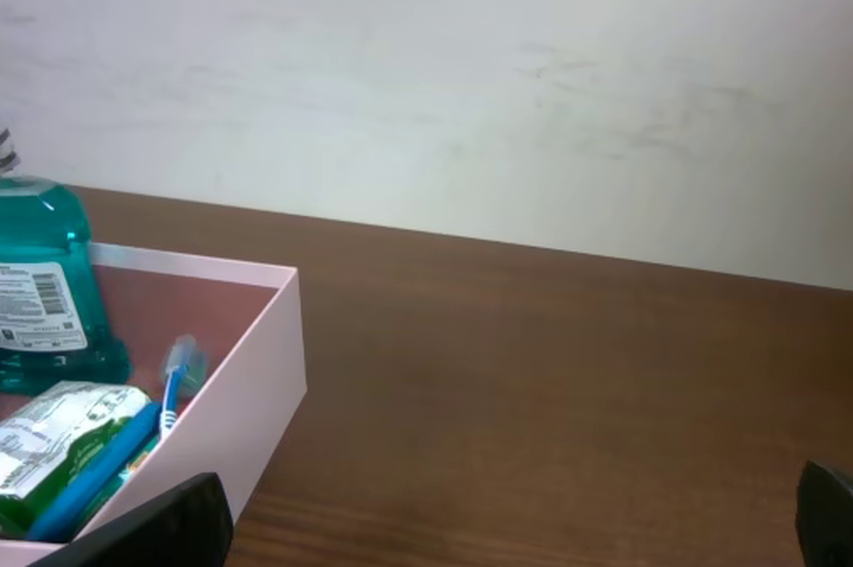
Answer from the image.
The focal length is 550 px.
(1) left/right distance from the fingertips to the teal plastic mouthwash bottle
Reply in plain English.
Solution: Relative to the jaws, the side-to-side position of the teal plastic mouthwash bottle is 25.6 cm left.
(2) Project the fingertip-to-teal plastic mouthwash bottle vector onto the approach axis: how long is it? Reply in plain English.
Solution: In the pointing direction, the distance still to close between the jaws and the teal plastic mouthwash bottle is 20.0 cm.
